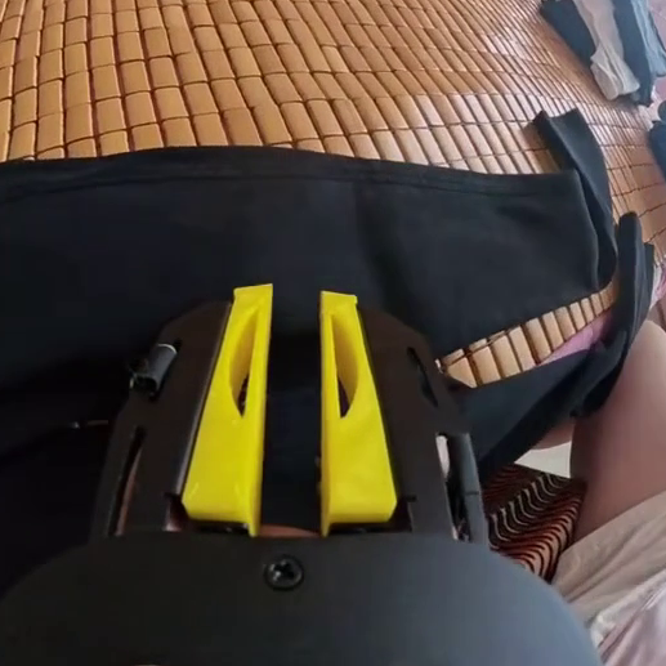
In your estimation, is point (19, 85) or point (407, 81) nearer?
point (19, 85)

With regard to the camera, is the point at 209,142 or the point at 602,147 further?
the point at 602,147

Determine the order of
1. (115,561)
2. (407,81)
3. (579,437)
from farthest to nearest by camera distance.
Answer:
(579,437)
(407,81)
(115,561)

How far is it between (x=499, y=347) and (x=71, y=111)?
438 mm

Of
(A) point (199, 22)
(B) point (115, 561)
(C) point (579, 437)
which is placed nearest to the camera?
(B) point (115, 561)

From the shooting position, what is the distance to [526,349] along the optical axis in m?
0.334

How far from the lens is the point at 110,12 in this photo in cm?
23.4

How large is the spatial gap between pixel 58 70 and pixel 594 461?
733mm

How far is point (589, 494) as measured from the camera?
0.356 m

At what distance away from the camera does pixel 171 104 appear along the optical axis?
24.9cm

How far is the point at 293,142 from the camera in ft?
0.921

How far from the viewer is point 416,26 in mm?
379

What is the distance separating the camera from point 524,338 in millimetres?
335

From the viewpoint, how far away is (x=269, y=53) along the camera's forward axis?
29.1 cm

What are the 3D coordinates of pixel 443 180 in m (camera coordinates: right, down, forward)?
(0.110, -0.143, 0.322)

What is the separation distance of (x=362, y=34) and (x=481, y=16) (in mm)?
305

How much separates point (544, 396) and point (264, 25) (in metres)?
0.482

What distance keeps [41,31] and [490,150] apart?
20.61 inches

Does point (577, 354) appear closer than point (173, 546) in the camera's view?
No

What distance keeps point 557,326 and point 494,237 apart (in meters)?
0.124

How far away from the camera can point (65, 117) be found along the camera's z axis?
0.215 meters

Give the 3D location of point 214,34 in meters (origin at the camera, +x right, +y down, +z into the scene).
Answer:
(-0.116, -0.302, 0.274)

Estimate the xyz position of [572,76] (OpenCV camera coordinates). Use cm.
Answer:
(49.1, -47.9, 51.0)
